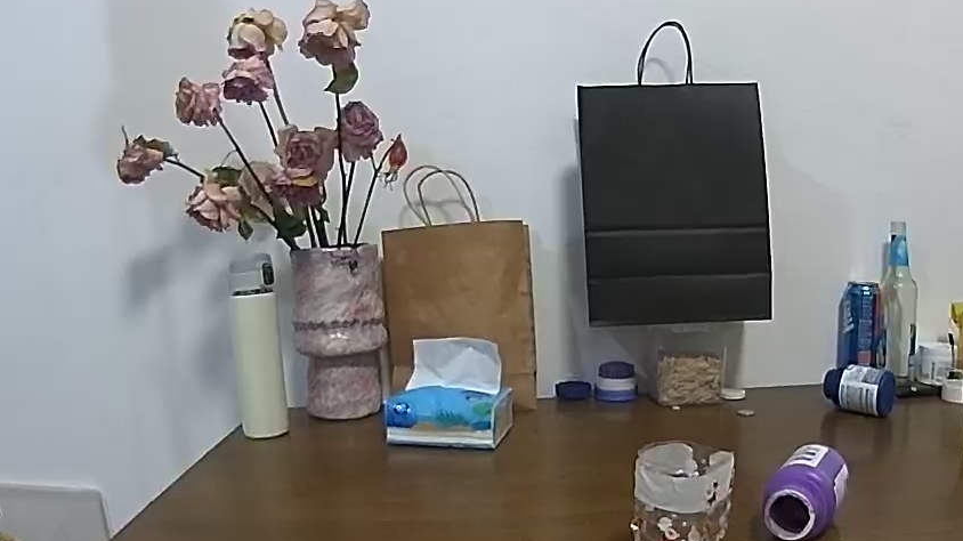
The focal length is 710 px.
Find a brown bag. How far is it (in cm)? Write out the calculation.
Pixel: (450, 277)
Opposite edges: (385, 294), (531, 286)
Size in the image = sqrt((531 - 385)^2 + (294 - 286)^2) = 146 px
Actual size: about 20.9 cm
Depth = focal length * actual size / size in the image = 710 * 20.9 / 146 = 101.6 cm
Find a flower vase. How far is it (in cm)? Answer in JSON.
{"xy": [336, 298], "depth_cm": 92.9}
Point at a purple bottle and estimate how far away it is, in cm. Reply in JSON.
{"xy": [806, 489], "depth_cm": 50.6}
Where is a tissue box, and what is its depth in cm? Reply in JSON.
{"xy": [419, 417], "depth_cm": 82.5}
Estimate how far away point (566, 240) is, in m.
1.03
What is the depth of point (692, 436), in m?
0.84
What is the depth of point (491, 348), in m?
0.85
